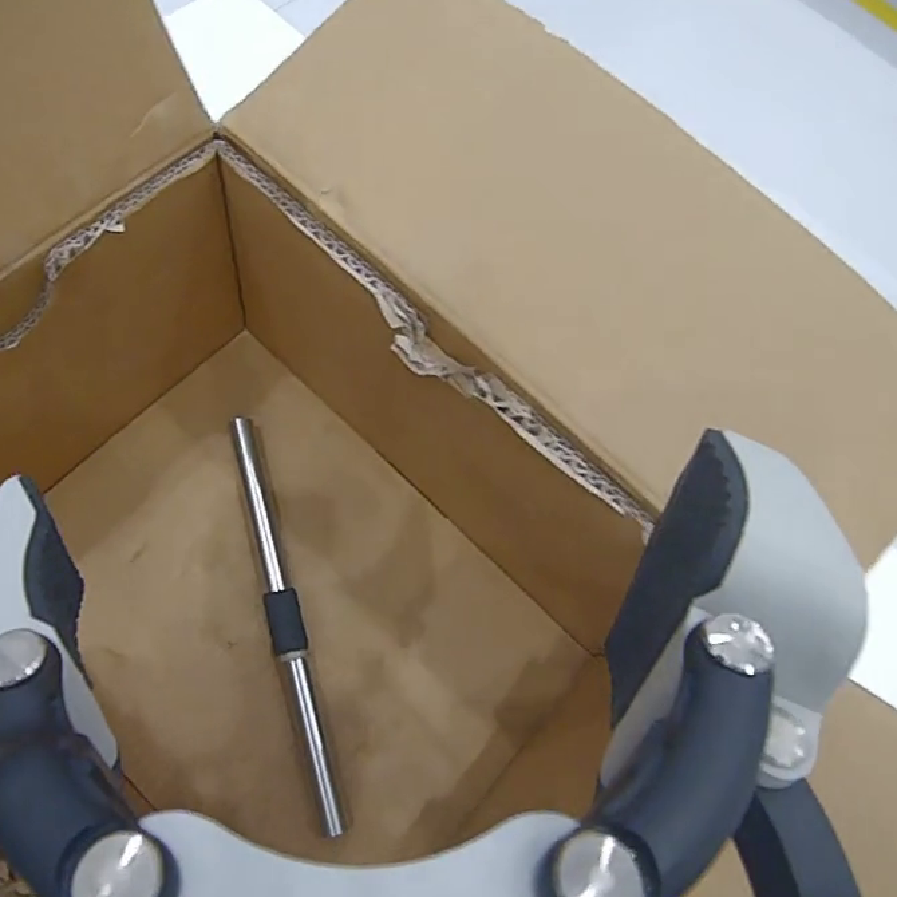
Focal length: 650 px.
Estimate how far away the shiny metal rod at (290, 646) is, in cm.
32.4
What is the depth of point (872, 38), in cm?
155.0
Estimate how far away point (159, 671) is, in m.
0.33
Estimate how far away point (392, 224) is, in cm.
25.7
